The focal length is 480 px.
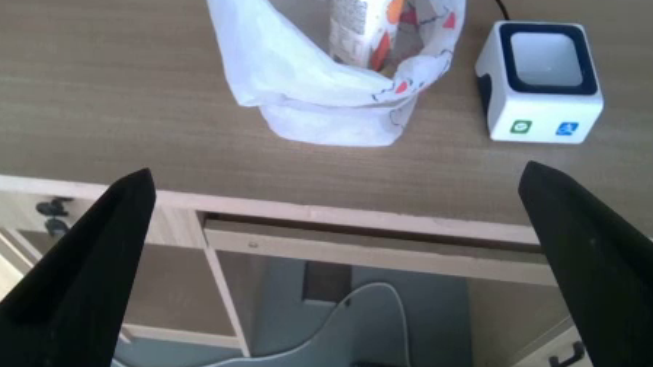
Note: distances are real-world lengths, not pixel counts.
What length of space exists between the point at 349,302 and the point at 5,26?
0.863m

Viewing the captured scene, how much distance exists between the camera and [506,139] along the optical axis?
19.79 inches

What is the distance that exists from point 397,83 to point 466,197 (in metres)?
0.128

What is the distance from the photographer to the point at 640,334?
0.088m

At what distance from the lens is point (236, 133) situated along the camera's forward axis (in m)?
0.495

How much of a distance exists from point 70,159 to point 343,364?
781mm

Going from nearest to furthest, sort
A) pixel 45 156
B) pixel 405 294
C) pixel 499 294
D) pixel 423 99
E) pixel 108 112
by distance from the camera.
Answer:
pixel 45 156
pixel 108 112
pixel 423 99
pixel 499 294
pixel 405 294

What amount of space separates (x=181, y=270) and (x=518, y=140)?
76.4 cm

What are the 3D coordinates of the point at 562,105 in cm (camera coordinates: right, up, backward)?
(21.9, 7.2, -47.4)

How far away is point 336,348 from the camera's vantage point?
42.13 inches

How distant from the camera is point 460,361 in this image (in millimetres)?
1075

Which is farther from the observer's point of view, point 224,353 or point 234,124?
point 224,353

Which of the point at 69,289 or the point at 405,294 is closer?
the point at 69,289

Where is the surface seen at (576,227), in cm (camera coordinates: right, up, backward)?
(5.2, -1.0, -10.6)

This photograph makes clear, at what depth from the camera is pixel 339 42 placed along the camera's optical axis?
1.673ft

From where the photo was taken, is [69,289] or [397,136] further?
[397,136]

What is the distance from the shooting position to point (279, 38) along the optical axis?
396 millimetres

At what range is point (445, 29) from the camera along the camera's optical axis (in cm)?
49.0

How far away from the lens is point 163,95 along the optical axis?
52.1cm

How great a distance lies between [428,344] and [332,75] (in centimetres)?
85.2

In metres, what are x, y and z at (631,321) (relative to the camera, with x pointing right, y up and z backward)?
(0.055, -0.025, -0.090)

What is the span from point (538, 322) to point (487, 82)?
44.9 centimetres

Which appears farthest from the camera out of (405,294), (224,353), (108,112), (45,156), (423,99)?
(405,294)
